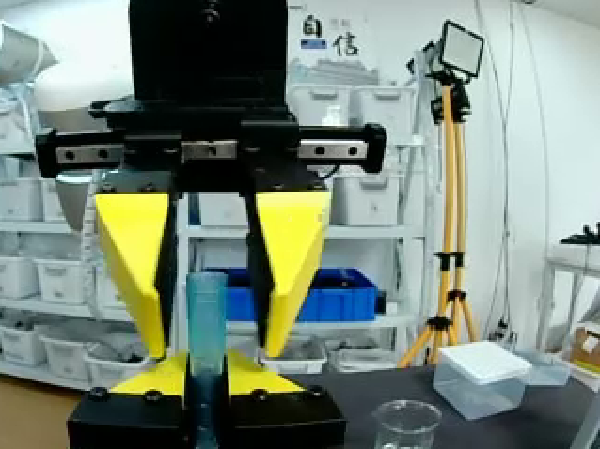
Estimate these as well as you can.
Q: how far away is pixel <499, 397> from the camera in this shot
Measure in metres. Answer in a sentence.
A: Along the camera's viewing axis, pixel <499, 397> is 0.46 m out.
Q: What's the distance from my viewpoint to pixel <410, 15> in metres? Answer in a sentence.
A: Relative to the camera, pixel <410, 15> sits at a depth of 2.35 m.
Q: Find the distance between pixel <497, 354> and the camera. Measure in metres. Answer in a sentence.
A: Along the camera's viewing axis, pixel <497, 354> is 0.53 m out.
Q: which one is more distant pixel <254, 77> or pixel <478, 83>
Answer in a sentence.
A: Of pixel <254, 77> and pixel <478, 83>, the one with the larger depth is pixel <478, 83>.
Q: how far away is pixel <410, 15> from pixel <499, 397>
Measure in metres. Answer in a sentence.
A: The distance of pixel <499, 397> from pixel <410, 15> is about 2.53 m.
